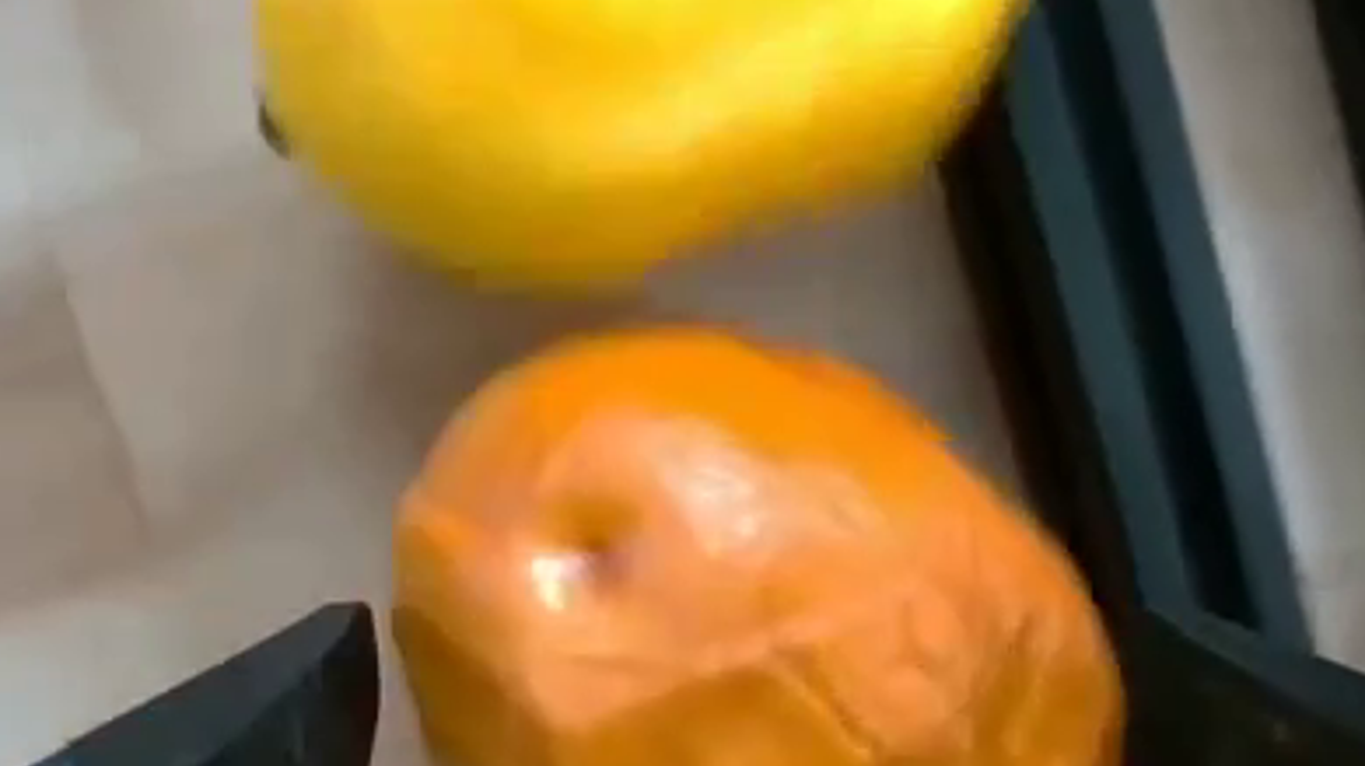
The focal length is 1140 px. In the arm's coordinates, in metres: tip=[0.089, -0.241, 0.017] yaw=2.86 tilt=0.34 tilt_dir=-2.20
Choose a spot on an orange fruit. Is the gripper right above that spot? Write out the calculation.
Orange fruit: at (757, 715)
Spot straight below the gripper: (778, 653)
Error right in the image: about -0.008 m
Error up in the image: about 0.001 m
Image right, in the arm's axes = (cos(yaw), sin(yaw)) = (cos(2.86), sin(2.86)) = (-0.961, 0.278)
Image up, in the arm's axes = (-sin(yaw), cos(yaw)) = (-0.278, -0.961)
Move = error right * image right + error up * image up = -0.008 * (-0.961, 0.278) + 0.001 * (-0.278, -0.961) = (0.007, -0.003) m
New position = tip + move = (0.089, -0.241) + (0.007, -0.003) = (0.096, -0.244) m
Length of the move = sqrt(0.007^2 + (-0.003)^2) = 0.008 m
Lined up (within 0.02 m)? 0.008 < 0.02, so yes
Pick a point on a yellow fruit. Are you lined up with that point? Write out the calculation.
Yellow fruit: at (638, 36)
Spot straight below the gripper: (778, 653)
Error right in the image: about -0.015 m
Error up in the image: about 0.054 m
Image right, in the arm's axes = (cos(yaw), sin(yaw)) = (cos(2.86), sin(2.86)) = (-0.961, 0.278)
Image up, in the arm's axes = (-sin(yaw), cos(yaw)) = (-0.278, -0.961)
Move = error right * image right + error up * image up = -0.015 * (-0.961, 0.278) + 0.054 * (-0.278, -0.961) = (-0.001, -0.056) m
New position = tip + move = (0.089, -0.241) + (-0.001, -0.056) = (0.088, -0.297) m
Length of the move = sqrt((-0.001)^2 + (-0.056)^2) = 0.056 m
Lined up (within 0.02 m)? 0.056 >= 0.02, so no
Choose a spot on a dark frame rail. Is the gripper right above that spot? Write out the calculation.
Dark frame rail: at (1170, 351)
Spot straight below the gripper: (778, 653)
Error right in the image: about 0.050 m
Error up in the image: about 0.031 m
Image right, in the arm's axes = (cos(yaw), sin(yaw)) = (cos(2.86), sin(2.86)) = (-0.961, 0.278)
Image up, in the arm's axes = (-sin(yaw), cos(yaw)) = (-0.278, -0.961)
Move = error right * image right + error up * image up = 0.050 * (-0.961, 0.278) + 0.031 * (-0.278, -0.961) = (-0.057, -0.016) m
New position = tip + move = (0.089, -0.241) + (-0.057, -0.016) = (0.032, -0.257) m
Length of the move = sqrt((-0.057)^2 + (-0.016)^2) = 0.059 m
Lined up (within 0.02 m)? 0.059 >= 0.02, so no
